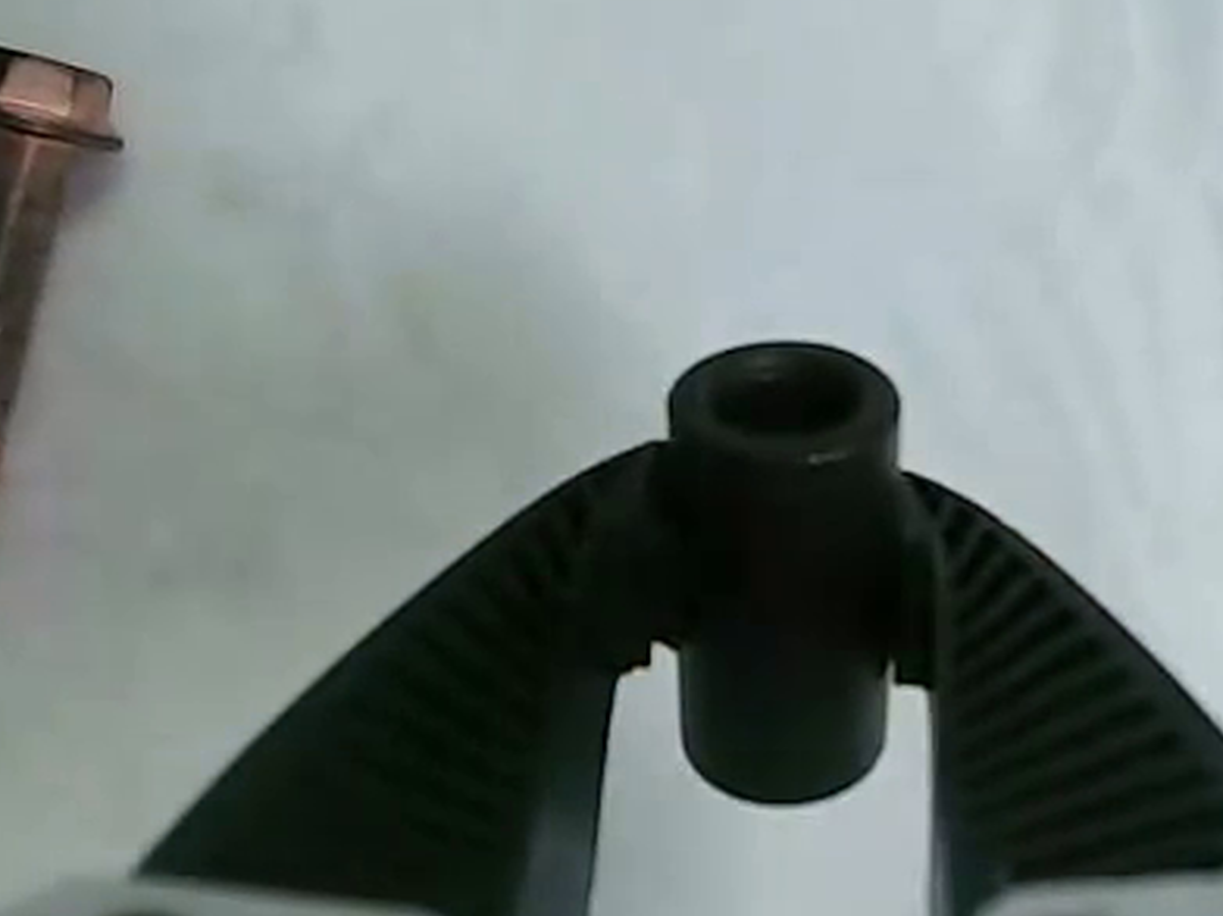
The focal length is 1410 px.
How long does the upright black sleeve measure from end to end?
Roughly 1.7 inches.

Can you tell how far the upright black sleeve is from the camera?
Roughly 4.8 inches.

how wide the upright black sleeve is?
I'd say 0.8 inches.

